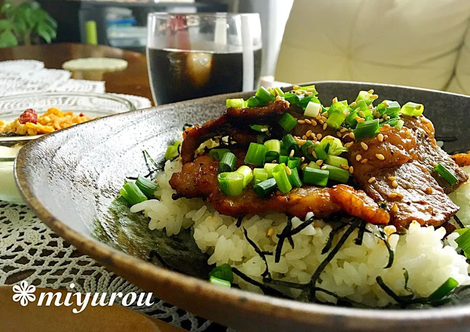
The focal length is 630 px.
### What's the depth of the chopped green onion seen at (281,178) in this frame? Answer in a sentence.
In this image, the depth of the chopped green onion seen at (281,178) is roughly 25.8 centimeters.

### From where this photo was taken, how far away is the brown liquid drink seen at (202,55)? Answer in a sentence.
The brown liquid drink seen at (202,55) appears at a camera distance of 39.6 centimeters.

### Edge to edge, how wide is the brown liquid drink seen at (202,55)? Answer in a sentence.
The span of the brown liquid drink seen at (202,55) from edge to edge is 7.5 centimeters.

### How long does the chopped green onion seen at (281,178) measure from end to end? Answer in a sentence.
The longest measurement of the chopped green onion seen at (281,178) is around 1.2 centimeters.

